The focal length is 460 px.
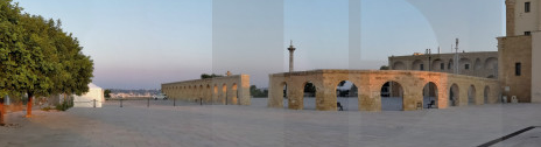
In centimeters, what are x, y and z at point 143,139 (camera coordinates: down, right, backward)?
(166, -297, -1243)

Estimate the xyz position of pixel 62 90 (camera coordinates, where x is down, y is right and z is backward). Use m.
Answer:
(0.70, -8.32, -21.38)

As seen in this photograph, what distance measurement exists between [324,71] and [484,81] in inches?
638

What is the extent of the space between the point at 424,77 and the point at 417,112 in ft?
12.0

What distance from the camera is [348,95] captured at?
53.2 meters

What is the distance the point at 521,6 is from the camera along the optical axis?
130ft

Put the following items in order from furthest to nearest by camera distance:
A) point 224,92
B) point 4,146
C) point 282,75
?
1. point 224,92
2. point 282,75
3. point 4,146

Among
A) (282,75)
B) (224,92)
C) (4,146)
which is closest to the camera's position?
(4,146)

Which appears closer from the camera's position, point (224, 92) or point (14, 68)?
point (14, 68)

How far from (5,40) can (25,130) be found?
15.8 feet

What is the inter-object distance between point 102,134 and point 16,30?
3.64 metres

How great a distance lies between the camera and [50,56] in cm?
1484

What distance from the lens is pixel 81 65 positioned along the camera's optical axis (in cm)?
2333

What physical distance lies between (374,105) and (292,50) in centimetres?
1400

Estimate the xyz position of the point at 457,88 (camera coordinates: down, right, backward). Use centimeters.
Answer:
(105, 1339, -3012)

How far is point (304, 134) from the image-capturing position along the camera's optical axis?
13233 millimetres

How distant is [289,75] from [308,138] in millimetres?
16934

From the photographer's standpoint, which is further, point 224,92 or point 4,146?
point 224,92

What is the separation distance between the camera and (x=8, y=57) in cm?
1111

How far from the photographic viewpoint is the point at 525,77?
35826 mm

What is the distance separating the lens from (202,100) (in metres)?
44.9

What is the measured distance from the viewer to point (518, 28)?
130 ft
